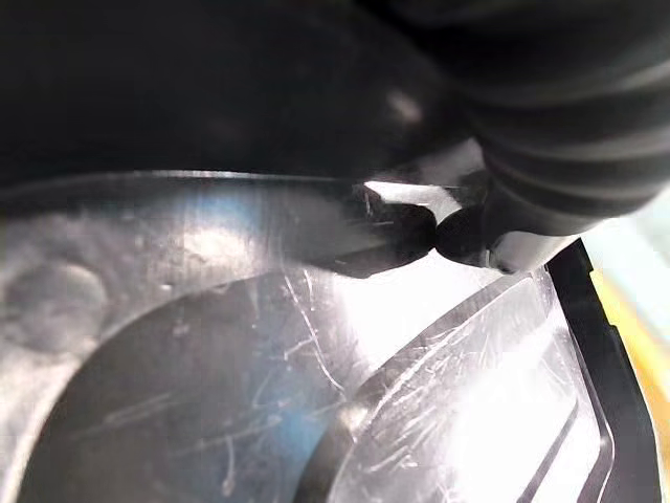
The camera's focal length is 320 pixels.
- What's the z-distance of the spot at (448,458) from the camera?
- It's 0.10m away.
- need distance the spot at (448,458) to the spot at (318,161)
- About 0.10m.
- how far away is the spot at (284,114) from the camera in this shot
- The camera is 0.06m from the spot at (284,114).
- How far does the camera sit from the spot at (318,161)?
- Looks like 0.08m.
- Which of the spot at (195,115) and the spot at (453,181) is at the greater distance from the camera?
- The spot at (453,181) is deeper.
